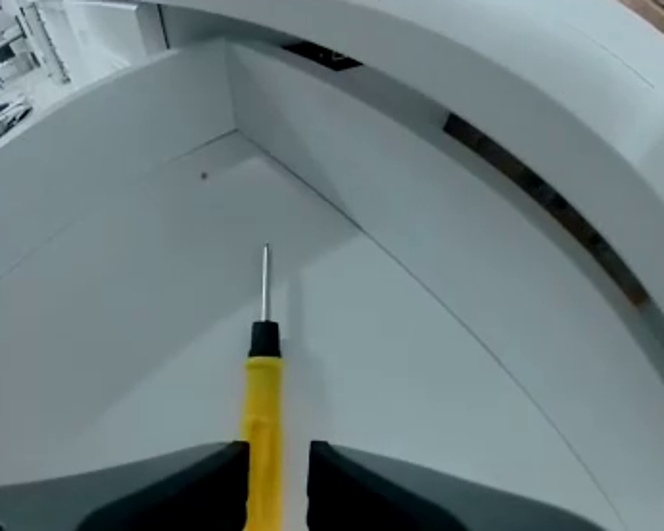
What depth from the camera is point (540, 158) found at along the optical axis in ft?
0.267

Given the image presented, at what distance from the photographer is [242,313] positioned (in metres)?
0.156

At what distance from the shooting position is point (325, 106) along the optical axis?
15.9 centimetres

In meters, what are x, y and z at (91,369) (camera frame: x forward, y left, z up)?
(0.123, 0.137, -0.056)

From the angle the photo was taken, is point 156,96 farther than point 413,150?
Yes

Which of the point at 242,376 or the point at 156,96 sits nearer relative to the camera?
the point at 242,376

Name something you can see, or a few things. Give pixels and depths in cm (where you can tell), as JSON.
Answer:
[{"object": "open white drawer", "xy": [94, 334], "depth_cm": 13.4}, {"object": "screwdriver", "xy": [263, 449]}]

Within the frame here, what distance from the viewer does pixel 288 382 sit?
139mm

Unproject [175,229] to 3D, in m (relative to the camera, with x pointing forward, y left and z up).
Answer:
(0.180, 0.106, 0.027)

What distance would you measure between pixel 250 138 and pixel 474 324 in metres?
0.220

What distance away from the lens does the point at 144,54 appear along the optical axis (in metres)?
0.174

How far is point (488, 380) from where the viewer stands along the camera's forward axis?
0.493ft

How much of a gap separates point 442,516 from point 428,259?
0.434 ft

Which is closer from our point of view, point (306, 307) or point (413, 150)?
point (413, 150)

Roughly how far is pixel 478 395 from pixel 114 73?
0.298m

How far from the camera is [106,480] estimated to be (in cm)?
5.1

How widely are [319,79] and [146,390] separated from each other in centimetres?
19.6

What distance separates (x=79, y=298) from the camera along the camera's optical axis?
14.3 cm
